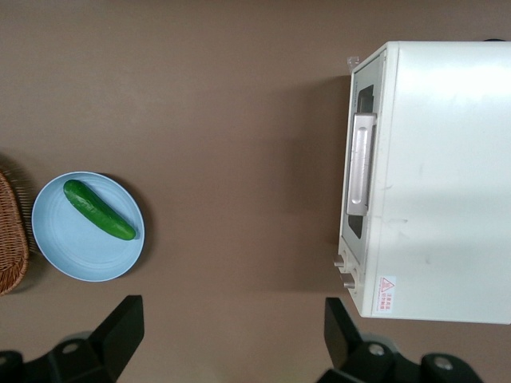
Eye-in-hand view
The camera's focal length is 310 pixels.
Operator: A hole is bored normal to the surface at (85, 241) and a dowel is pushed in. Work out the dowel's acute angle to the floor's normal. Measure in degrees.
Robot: 0 deg
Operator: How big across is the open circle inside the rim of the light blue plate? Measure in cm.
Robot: 21.1 centimetres
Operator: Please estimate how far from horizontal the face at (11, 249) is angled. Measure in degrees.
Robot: 4 deg
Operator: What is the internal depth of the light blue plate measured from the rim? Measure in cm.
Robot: 1.4 centimetres
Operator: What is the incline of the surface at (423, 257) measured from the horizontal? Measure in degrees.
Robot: 1 deg
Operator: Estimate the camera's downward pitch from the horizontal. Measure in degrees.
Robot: 79 deg
